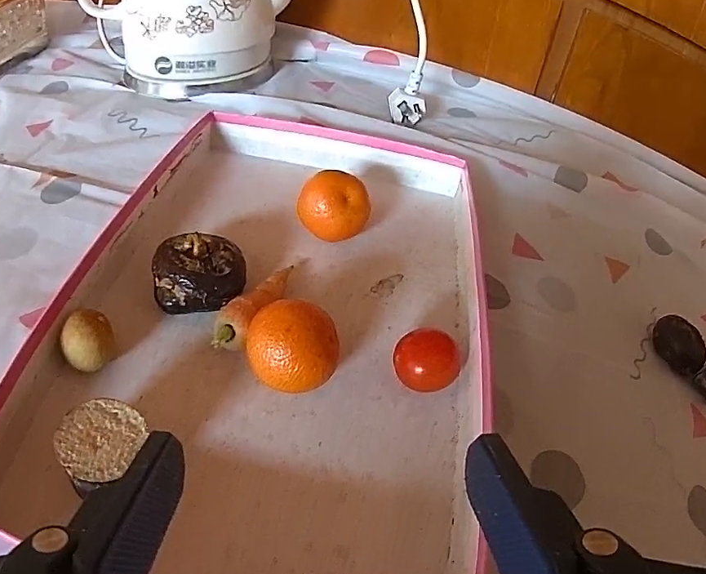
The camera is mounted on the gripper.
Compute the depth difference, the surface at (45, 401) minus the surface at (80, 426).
approximately 0.030 meters
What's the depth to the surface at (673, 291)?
approximately 0.339 meters
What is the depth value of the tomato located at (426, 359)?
approximately 0.211 meters
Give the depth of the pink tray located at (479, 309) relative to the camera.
approximately 0.229 meters
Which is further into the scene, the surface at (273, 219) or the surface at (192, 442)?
the surface at (273, 219)
